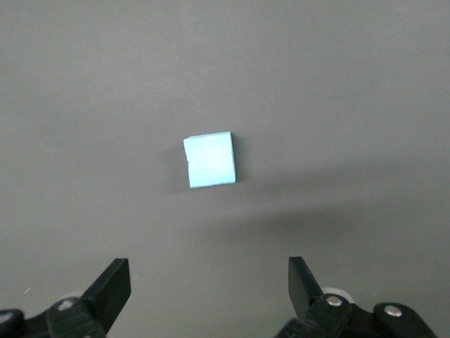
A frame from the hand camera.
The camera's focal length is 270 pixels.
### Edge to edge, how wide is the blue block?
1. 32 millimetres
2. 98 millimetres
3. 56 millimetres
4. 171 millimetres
3

